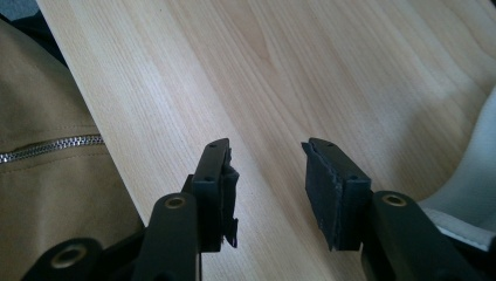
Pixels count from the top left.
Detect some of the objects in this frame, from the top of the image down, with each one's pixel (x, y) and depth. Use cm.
1. brown jacket with zipper: [48, 199]; 16.7 cm
2. white fabric: [463, 208]; 13.3 cm

